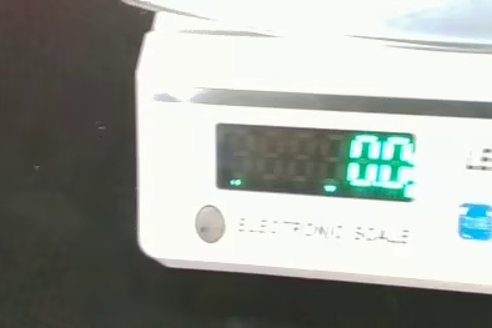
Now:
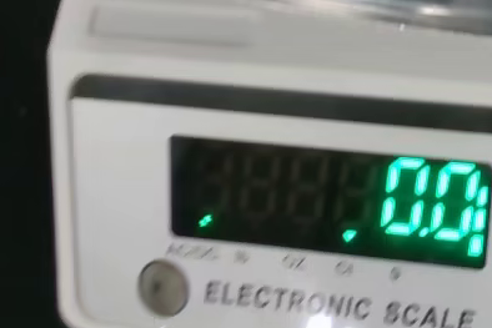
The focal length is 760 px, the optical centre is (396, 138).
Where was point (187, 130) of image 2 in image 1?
[226, 119]
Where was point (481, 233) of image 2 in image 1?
[411, 181]
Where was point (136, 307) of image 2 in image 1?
[193, 236]
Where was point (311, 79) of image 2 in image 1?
[304, 84]
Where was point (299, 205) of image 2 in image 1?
[297, 165]
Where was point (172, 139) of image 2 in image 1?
[217, 125]
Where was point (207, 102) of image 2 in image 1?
[239, 101]
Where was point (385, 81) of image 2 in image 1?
[349, 84]
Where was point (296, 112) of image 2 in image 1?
[295, 106]
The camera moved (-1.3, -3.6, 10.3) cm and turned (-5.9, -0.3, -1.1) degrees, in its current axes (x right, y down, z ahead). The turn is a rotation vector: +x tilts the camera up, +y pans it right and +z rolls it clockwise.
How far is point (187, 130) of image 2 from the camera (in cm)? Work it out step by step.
In image 1: (226, 119)
Lens distortion: small
Without the rotation = (226, 119) rotated by (5.9, 0.3, 1.1) degrees = (230, 37)
Shift in y = 37 - 130 = -93 px
Pixels from centre = 37 - 138 = -101 px
Depth = (focal length * move down - pixels from centre * move ahead) / shift = (760 * (-3.6) - (-101) * 10.3) / (-93) = (-2736 - (-1040.3)) / (-93) = -1695.7 / (-93) = 18.2 cm
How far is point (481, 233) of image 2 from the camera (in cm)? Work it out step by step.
In image 1: (411, 181)
Lens distortion: small
Without the rotation = (411, 181) rotated by (5.9, 0.3, 1.1) degrees = (415, 103)
Shift in y = 103 - 233 = -130 px
Pixels from centre = 103 - 138 = -35 px
Depth = (focal length * move down - pixels from centre * move ahead) / shift = (760 * (-3.6) - (-35) * 10.3) / (-130) = (-2736 - (-360.5)) / (-130) = -2375.5 / (-130) = 18.3 cm
